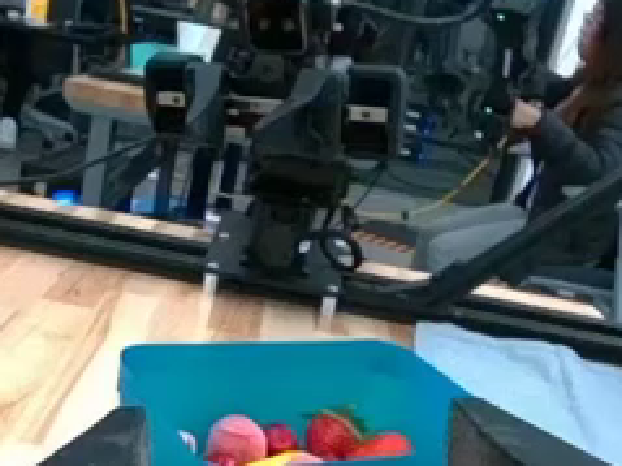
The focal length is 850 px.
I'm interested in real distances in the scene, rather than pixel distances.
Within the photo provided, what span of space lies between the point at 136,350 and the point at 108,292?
10.37 inches

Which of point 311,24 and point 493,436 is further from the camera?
point 311,24

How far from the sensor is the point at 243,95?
61.8cm

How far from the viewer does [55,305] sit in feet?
2.086

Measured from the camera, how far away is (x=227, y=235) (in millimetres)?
794

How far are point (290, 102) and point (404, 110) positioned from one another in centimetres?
8.3

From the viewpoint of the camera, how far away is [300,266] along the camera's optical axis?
773 mm

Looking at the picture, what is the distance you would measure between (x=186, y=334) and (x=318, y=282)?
0.161 meters

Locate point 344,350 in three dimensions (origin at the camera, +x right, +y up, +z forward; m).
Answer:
(0.019, -0.070, 0.504)

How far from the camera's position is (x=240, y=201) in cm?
78.9

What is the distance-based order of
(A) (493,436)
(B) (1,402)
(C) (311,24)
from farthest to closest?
(C) (311,24), (B) (1,402), (A) (493,436)

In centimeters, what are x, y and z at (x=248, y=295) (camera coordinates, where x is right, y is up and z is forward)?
(-5.8, -5.7, 75.3)

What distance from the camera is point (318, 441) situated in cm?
47.4

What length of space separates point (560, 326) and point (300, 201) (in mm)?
272

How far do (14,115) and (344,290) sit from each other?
3.397m

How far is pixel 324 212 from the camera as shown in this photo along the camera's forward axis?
77.2cm

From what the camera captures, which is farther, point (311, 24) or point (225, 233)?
point (225, 233)

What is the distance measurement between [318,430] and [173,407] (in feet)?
0.280

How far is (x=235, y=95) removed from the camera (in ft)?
2.027

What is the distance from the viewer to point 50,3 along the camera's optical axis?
11.390 ft

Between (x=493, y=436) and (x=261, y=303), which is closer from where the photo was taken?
(x=493, y=436)

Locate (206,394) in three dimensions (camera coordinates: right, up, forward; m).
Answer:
(-0.059, -0.090, 0.464)

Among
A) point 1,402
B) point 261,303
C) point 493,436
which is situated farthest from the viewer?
point 261,303
